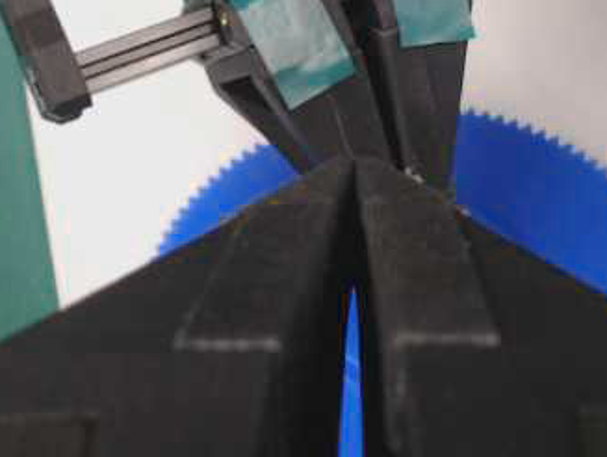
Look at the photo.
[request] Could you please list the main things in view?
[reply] Blue toothed disc, black grippers, teal tape, green strip
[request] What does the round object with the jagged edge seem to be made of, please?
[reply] Plastic
[request] Distance of the spot at 375,47 relative to the large gear near 572,221?
[reply] roughly 9.1 cm
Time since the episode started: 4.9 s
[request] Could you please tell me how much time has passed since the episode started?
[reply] 4.9 s
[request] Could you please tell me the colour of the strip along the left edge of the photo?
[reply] Green
[request] If I'm looking through this camera, how far away is the large gear near 572,221?
[reply] roughly 32.6 cm
